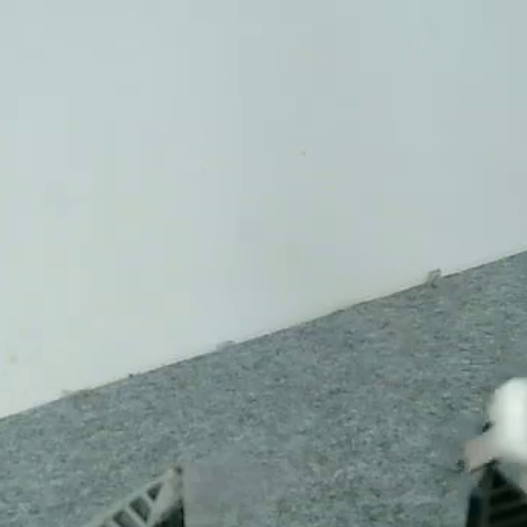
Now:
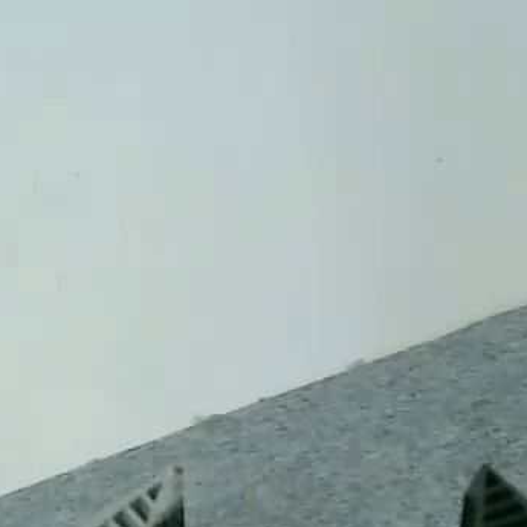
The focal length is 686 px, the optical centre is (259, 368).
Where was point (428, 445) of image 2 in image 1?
[287, 430]
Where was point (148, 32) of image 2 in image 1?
out of view
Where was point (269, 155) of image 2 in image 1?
[150, 134]
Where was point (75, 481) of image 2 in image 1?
out of view
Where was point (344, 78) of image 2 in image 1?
[229, 66]
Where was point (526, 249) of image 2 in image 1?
[389, 245]
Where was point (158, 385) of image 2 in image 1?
[24, 357]
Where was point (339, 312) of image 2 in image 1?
[213, 294]
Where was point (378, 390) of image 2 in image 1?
[244, 372]
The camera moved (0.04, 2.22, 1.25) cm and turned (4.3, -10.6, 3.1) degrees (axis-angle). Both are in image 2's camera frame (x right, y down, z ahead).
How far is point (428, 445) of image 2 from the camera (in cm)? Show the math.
Match in image 1: (287, 430)
Lens distortion: small
With the camera's turn undone = (287, 430) rotated by (-4.3, 10.6, -3.1) degrees = (422, 480)
Shift in y = 480 − 445 = 35 px
Pixels from centre = 480 − 368 = 112 px
Depth = (focal length × move down − pixels from centre × move ahead) / shift = (686 × 2.22 − 112 × 1.25) / 35 = (1522.92 − 140) / 35 = 1382.92 / 35 = 39.5 cm
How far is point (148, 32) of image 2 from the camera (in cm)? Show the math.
Match in image 1: out of view, so can't triangulate
Depth ≈ 37.6 cm
